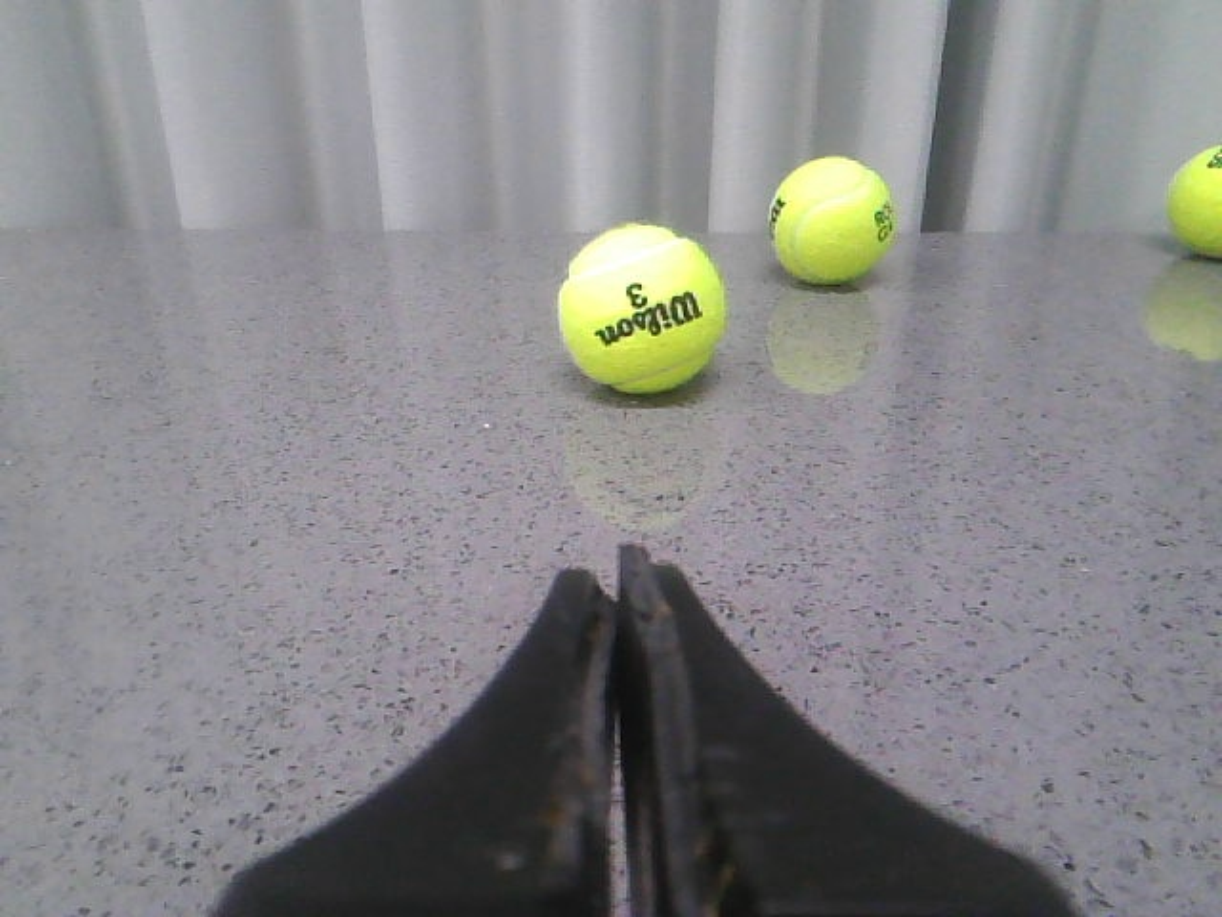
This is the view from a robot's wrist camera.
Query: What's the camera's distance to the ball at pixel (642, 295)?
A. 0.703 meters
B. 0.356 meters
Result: B
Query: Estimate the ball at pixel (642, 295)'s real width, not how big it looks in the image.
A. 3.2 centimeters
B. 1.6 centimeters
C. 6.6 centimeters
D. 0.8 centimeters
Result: C
